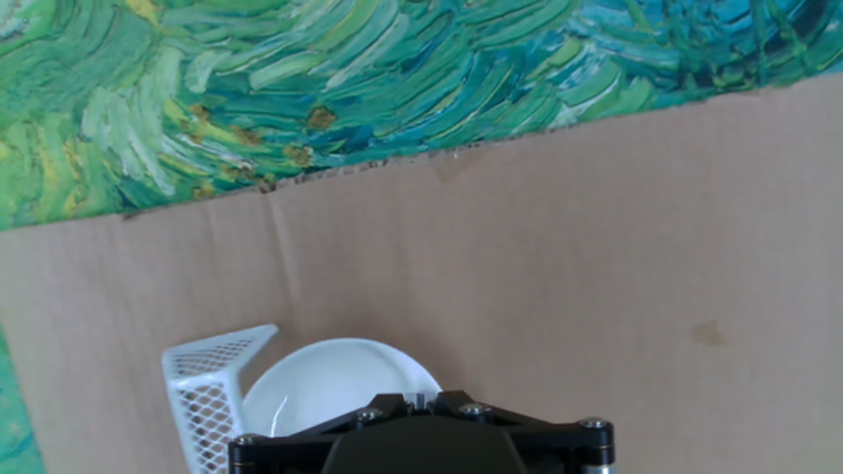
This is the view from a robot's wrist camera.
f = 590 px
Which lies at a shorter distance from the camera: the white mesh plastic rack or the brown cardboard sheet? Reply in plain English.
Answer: The white mesh plastic rack is closer to the camera.
